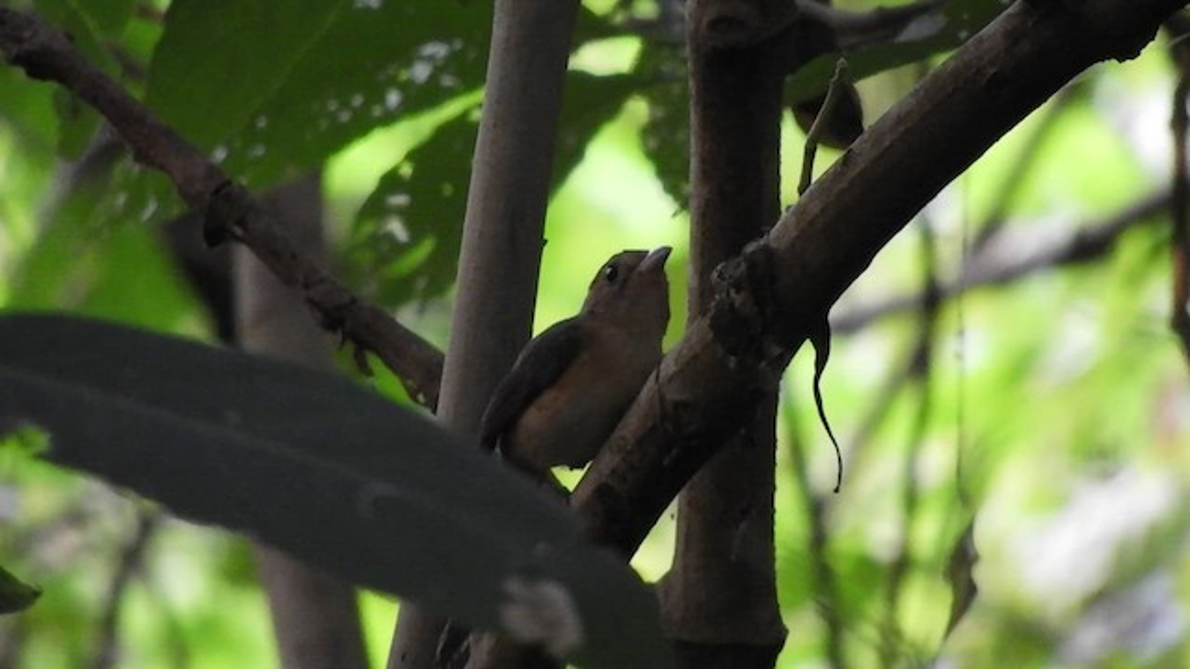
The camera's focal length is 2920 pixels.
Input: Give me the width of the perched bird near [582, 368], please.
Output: approx. 4.1 centimeters
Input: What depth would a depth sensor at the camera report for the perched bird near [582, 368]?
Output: approx. 104.1 centimeters
